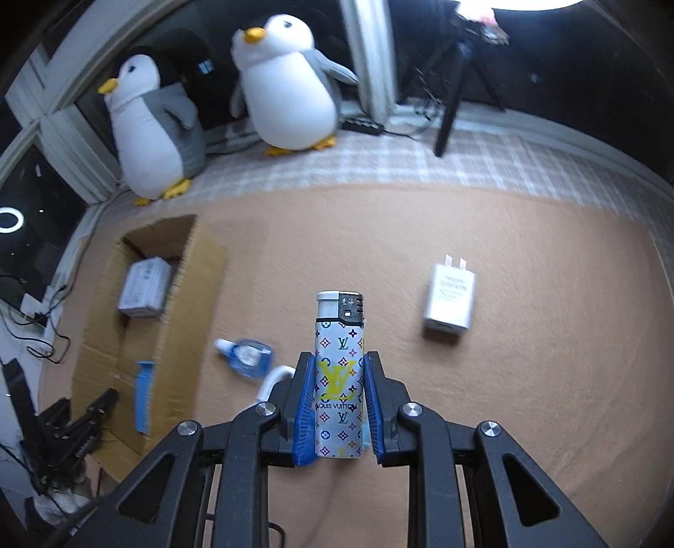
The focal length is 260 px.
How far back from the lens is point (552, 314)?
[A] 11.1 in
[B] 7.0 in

[B] 7.0 in

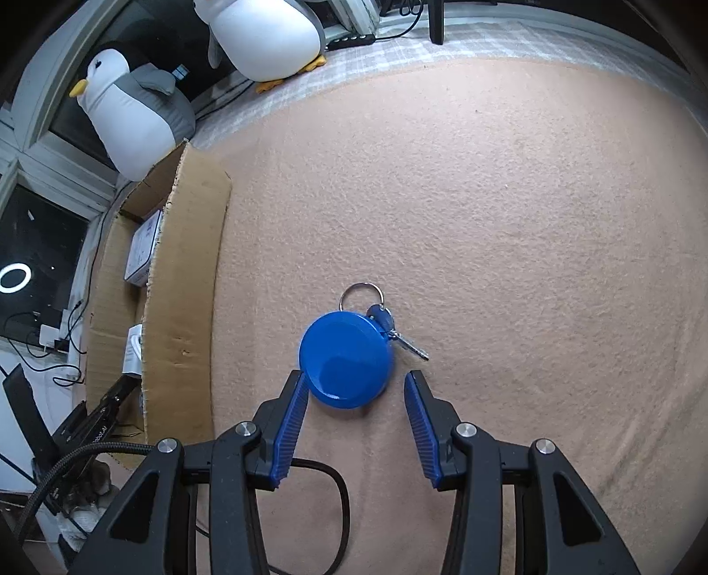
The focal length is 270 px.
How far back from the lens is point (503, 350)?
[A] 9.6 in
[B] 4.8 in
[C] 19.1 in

[B] 4.8 in

